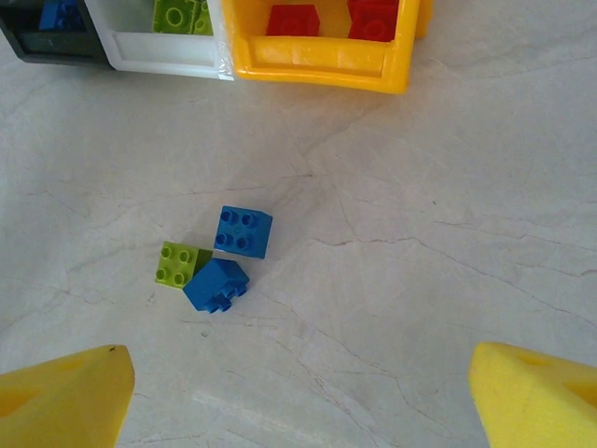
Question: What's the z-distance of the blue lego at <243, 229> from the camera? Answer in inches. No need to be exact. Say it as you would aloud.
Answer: ten inches

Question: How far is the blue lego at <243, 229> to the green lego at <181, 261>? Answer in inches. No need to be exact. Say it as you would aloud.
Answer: two inches

